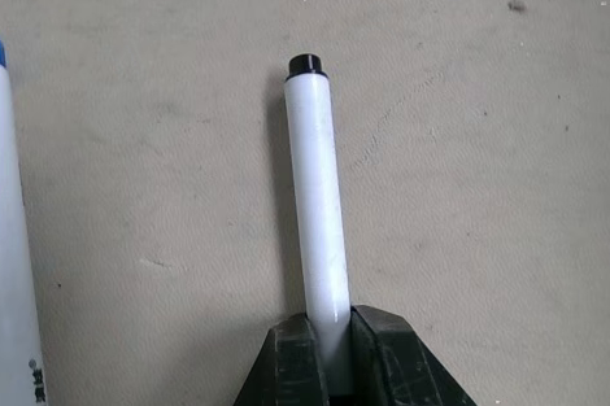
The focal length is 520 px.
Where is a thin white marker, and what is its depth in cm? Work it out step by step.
Position in the image: (317, 217)
Edges: (303, 55), (337, 395)
Apparent size = √((337 - 303)² + (395 - 55)²) = 342 px
Actual size ≈ 6.8 cm
Distance from the camera = focal length · actual size / apparent size = 520 · 6.8 / 342 = 10.3 cm
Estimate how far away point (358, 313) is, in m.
0.09
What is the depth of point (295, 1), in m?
0.12
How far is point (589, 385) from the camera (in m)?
0.10
